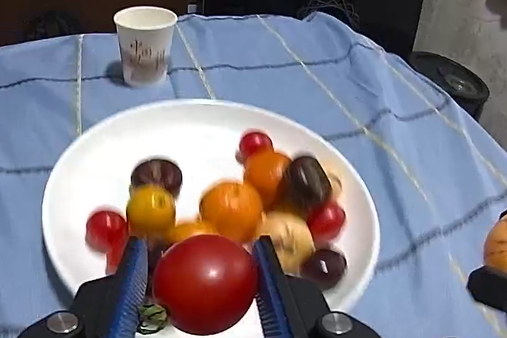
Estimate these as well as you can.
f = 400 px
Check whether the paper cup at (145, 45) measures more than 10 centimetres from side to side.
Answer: no
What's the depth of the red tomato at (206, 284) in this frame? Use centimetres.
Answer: 10.2
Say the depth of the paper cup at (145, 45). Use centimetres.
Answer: 43.0
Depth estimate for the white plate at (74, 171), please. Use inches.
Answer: 12.2
